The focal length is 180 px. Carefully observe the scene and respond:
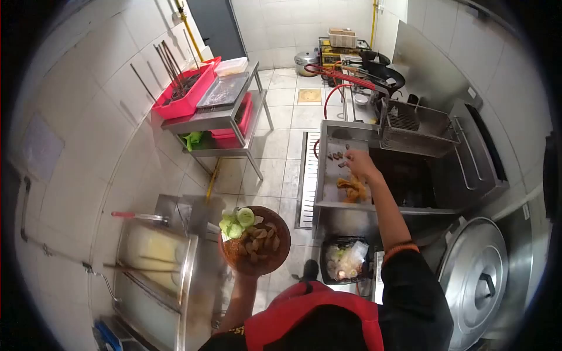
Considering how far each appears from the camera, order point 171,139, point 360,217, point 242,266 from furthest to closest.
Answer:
point 171,139
point 360,217
point 242,266

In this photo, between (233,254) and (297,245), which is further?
(297,245)

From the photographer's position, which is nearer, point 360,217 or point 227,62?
point 360,217

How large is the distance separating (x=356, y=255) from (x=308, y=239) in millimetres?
528

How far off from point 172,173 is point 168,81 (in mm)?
722

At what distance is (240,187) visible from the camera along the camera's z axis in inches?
66.24

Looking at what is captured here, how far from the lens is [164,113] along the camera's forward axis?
95.4cm

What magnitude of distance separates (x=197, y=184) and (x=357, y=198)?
1.413 meters

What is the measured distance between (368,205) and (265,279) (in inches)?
41.83

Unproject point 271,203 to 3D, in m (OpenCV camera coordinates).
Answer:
(-0.099, 0.227, 1.535)

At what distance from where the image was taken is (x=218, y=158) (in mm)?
1790

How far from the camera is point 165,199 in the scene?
2.647 ft

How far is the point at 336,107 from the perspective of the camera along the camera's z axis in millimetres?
1971

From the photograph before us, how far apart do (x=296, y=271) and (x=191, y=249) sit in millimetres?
889

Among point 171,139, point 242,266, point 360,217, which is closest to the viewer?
point 242,266

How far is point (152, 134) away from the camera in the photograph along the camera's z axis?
3.294ft

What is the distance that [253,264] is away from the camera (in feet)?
1.238

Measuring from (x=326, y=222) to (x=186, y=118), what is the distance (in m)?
1.117

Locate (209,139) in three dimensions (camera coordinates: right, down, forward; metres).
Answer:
(-0.603, -0.306, 1.376)

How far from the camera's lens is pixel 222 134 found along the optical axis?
1.332m

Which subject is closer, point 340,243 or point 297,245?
point 340,243

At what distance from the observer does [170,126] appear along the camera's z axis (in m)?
1.088

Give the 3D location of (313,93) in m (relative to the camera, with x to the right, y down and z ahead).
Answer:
(0.413, -1.138, 2.261)
